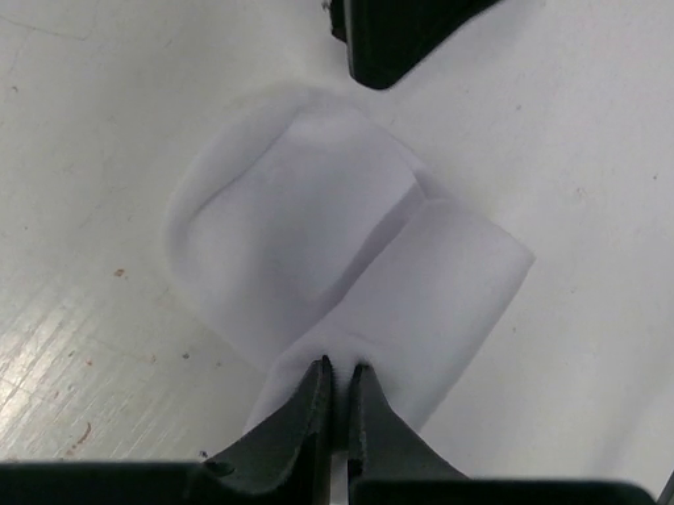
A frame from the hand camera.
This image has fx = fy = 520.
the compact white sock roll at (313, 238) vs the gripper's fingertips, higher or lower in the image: higher
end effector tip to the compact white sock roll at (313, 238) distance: 5 cm
